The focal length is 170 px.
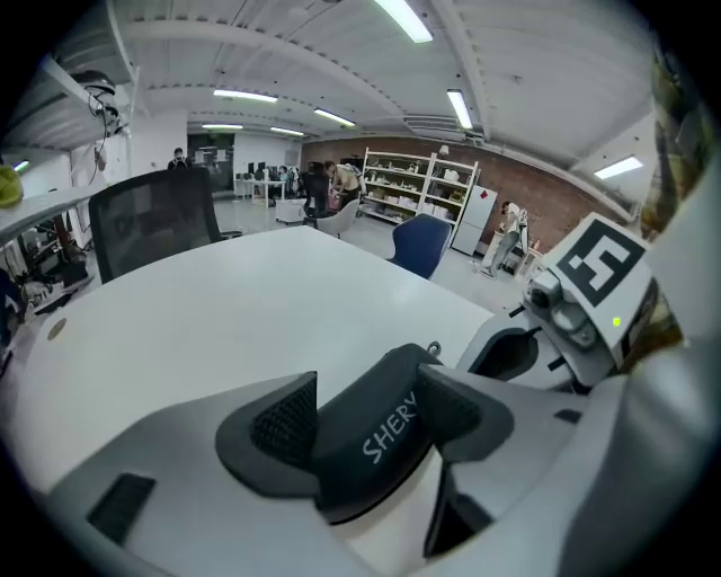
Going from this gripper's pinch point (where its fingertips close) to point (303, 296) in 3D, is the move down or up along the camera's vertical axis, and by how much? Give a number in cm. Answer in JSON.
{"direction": "up", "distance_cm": 3.8}

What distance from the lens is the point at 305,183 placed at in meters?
2.18

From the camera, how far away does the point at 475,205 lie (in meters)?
3.05

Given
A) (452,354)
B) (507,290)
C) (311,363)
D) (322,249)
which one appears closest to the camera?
(311,363)

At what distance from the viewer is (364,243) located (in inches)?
118.10

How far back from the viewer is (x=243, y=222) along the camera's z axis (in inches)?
112.20

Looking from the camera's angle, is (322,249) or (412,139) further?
(412,139)

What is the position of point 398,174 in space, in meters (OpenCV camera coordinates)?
(0.882, -2.887, 3.853)

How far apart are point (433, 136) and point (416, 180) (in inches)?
46.87

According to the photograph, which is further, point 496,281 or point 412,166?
point 412,166

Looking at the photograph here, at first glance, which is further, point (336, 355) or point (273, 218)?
point (273, 218)

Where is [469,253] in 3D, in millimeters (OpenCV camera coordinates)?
(2417, -783, 3517)

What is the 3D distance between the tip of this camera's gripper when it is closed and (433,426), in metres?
0.05

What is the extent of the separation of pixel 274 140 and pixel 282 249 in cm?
674.5

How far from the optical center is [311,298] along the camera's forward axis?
0.26 m

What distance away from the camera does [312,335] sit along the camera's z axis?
19.9cm

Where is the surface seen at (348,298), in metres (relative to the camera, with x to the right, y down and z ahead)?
(-0.024, 0.018, 0.272)

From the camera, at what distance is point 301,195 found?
455.7 centimetres

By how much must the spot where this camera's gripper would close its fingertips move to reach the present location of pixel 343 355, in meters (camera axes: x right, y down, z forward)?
(-0.031, 0.024, 0.074)

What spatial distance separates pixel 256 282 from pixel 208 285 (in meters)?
0.08

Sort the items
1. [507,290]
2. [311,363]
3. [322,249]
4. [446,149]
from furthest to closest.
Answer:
[446,149]
[507,290]
[322,249]
[311,363]

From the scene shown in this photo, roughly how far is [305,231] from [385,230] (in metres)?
3.72

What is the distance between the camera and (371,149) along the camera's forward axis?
402.9 cm

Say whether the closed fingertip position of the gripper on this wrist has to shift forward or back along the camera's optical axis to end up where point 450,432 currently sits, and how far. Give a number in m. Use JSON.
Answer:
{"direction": "back", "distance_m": 0.055}

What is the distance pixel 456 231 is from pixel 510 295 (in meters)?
1.87

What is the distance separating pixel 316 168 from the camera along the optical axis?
79.12 inches

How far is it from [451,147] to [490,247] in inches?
99.60
